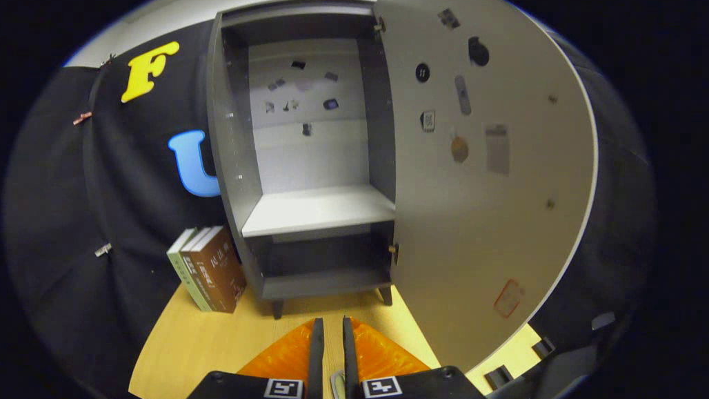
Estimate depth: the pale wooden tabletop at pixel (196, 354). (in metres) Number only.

0.340

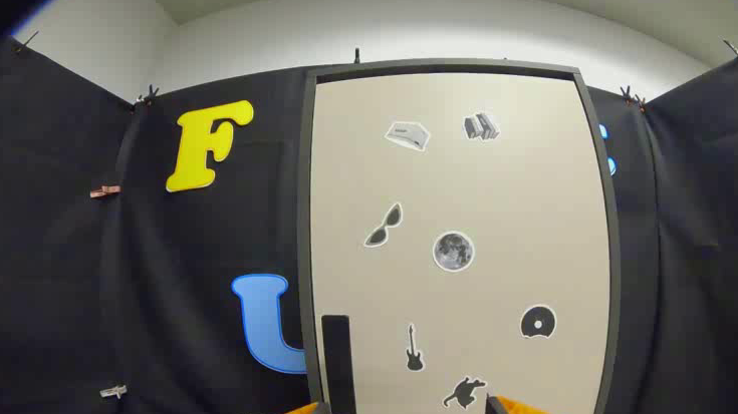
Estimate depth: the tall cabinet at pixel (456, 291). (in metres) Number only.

0.319

